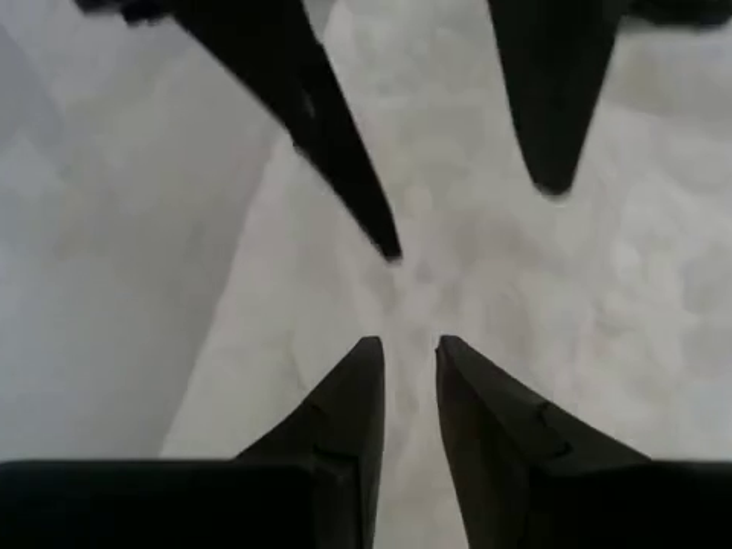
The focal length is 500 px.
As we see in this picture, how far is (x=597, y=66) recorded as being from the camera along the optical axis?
0.109 metres

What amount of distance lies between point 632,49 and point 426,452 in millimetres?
198

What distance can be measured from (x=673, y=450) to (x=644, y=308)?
50 mm

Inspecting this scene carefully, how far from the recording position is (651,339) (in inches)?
6.94

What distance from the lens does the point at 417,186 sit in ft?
0.647

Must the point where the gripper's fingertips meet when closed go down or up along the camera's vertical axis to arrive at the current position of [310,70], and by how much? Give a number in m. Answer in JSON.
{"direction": "up", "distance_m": 0.056}

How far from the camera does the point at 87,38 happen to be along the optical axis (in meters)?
0.230

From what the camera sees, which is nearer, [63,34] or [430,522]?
[430,522]

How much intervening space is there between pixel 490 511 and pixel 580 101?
0.296 feet

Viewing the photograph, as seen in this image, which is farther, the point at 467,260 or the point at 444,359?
the point at 467,260

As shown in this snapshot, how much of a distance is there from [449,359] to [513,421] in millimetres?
25

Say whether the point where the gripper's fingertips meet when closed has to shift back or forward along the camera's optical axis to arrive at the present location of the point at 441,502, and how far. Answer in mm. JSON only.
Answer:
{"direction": "forward", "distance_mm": 46}

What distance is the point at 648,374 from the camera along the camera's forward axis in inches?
6.69

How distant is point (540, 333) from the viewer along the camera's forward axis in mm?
175

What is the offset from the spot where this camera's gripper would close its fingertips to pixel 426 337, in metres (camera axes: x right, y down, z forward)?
(0.012, 0.003, 0.066)

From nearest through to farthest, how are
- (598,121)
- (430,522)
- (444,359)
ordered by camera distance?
(444,359) → (430,522) → (598,121)

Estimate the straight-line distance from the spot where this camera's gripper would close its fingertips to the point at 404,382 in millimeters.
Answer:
63

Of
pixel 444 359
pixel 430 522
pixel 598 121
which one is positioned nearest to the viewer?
pixel 444 359

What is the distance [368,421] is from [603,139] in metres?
0.191

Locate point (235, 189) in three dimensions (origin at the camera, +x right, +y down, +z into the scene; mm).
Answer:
(-53, -34, 199)

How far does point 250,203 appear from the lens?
0.196 metres

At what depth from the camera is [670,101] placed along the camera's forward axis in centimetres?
21.7

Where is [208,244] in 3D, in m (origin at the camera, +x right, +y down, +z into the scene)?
(-0.061, -0.011, 0.189)

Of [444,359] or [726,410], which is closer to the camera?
[444,359]

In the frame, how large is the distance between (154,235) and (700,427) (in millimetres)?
205

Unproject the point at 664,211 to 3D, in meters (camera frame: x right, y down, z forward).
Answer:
(0.120, -0.026, 0.200)

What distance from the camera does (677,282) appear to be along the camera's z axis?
18.7 cm
